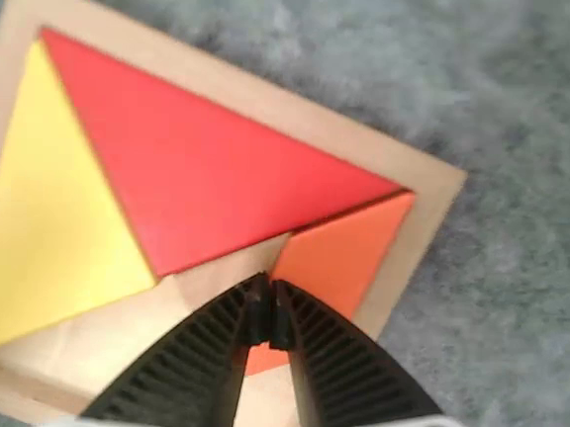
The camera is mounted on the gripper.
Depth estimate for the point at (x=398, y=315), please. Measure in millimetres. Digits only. 133
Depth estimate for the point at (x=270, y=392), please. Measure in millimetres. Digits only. 138
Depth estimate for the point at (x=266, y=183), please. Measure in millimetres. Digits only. 115
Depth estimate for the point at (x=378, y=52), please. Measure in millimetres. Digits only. 114
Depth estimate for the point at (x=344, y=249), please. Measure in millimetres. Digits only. 118
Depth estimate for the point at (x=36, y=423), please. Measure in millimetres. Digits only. 136
